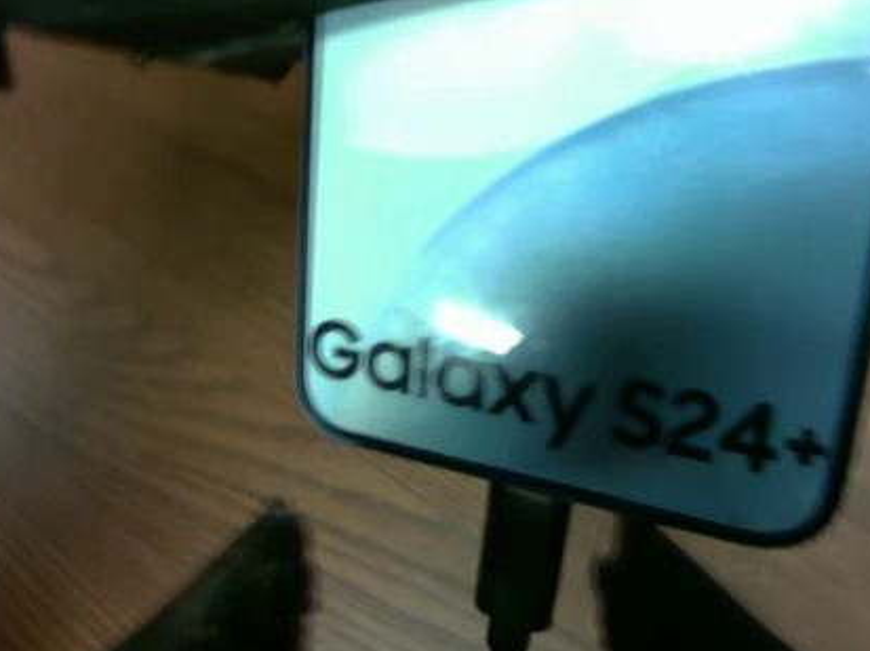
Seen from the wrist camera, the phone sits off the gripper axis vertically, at five centimetres up.
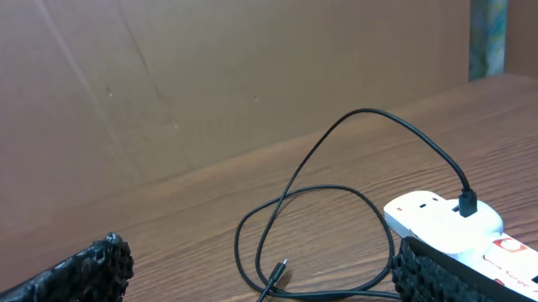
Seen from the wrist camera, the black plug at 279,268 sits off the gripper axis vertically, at seventeen centimetres down.
